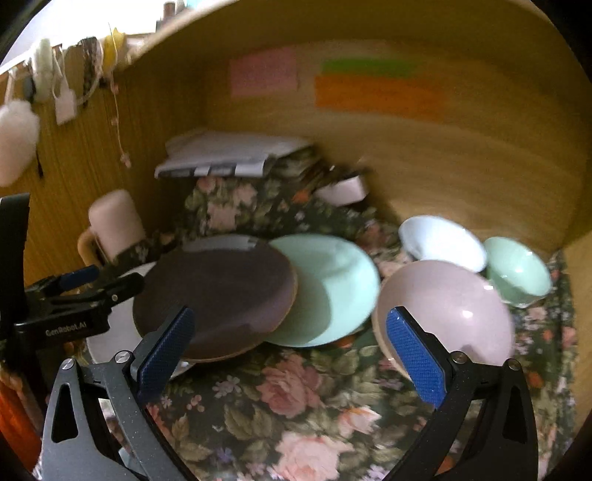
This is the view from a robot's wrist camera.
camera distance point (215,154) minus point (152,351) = 240 mm
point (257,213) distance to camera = 313 mm
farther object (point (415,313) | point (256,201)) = point (256,201)
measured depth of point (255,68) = 325 mm
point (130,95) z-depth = 250 mm
